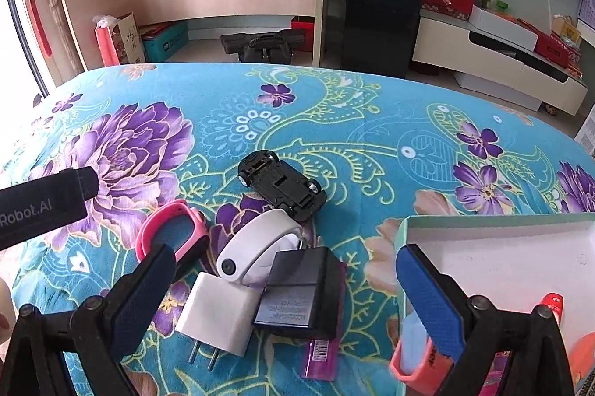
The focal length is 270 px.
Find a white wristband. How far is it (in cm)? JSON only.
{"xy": [259, 245], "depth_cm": 14.3}
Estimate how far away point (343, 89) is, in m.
0.305
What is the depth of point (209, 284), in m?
0.143
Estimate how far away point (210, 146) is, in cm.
25.1
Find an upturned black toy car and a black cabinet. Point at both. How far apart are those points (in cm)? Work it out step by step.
Upturned black toy car: at (280, 190), depth ≈ 19.2 cm
Black cabinet: at (382, 0), depth ≈ 89.4 cm
Offset in the image plane ≈ 82.7 cm
Depth offset = 89.4 − 19.2 = 70.2 cm
Distance = √(offset in the image plane² + depth offset²) = √(82.7² + 70.2²) = 108.5 cm
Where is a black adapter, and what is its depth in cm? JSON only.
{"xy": [303, 295], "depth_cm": 13.0}
